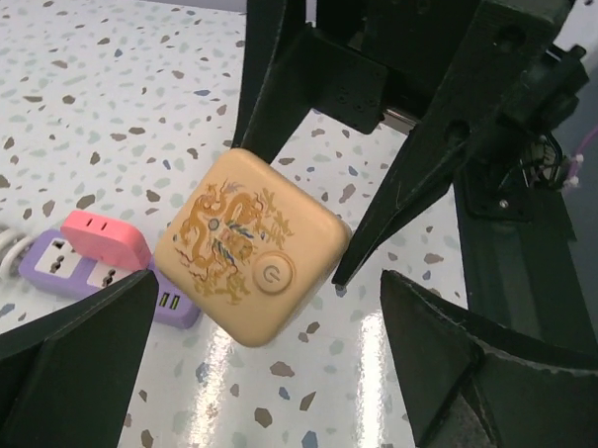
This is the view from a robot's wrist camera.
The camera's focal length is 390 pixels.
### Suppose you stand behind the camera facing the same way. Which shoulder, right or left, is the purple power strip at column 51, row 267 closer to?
left

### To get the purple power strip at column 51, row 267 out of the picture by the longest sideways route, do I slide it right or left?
right

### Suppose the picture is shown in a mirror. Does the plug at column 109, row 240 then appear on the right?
yes

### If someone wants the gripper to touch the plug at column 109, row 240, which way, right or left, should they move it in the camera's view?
left

